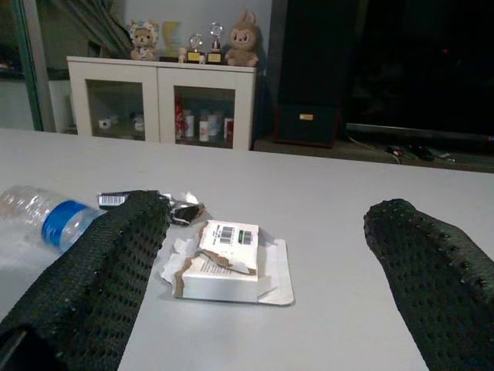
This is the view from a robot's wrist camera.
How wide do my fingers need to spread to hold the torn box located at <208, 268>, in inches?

Roughly 4.6 inches

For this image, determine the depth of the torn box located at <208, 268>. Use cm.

Roughly 26.7 centimetres

